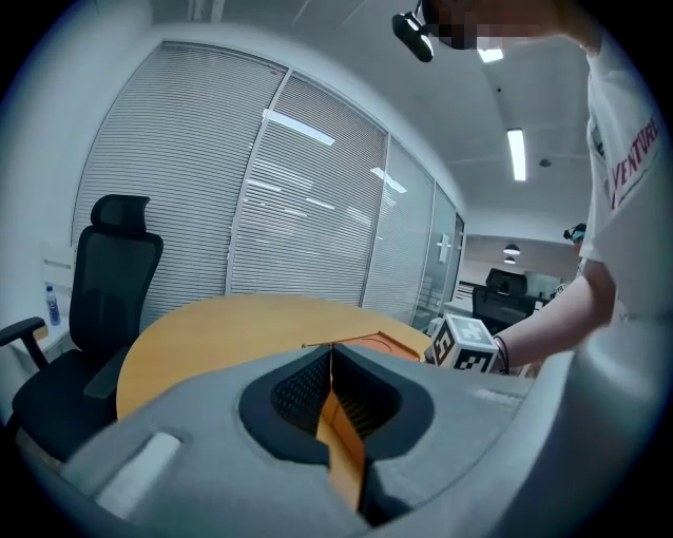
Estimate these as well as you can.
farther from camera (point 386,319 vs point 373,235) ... Point 373,235.
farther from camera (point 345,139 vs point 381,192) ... Point 381,192.
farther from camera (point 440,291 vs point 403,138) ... Point 440,291.
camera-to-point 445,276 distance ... 8.9 feet.
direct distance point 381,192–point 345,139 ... 1.9 feet.
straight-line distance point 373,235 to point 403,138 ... 4.3 feet.
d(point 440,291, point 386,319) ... 8.2 feet.
